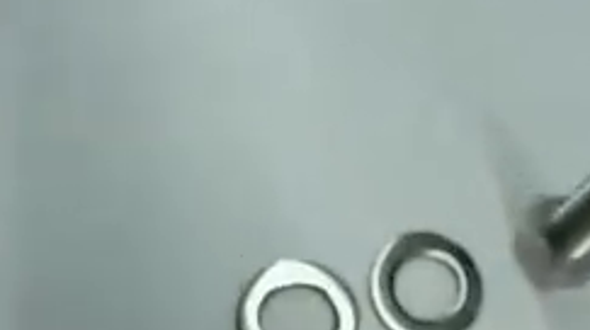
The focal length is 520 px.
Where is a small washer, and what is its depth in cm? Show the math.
Pixel: (287, 275)
Edge pixels: (239, 320), (355, 320)
Apparent size = 355 − 239 = 116 px
True size ≈ 3.3 cm
Depth = focal length × true size ÷ apparent size = 520 × 3.3 ÷ 116 = 14.8 cm
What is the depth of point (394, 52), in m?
0.194
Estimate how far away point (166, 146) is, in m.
0.174
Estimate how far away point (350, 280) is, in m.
0.150
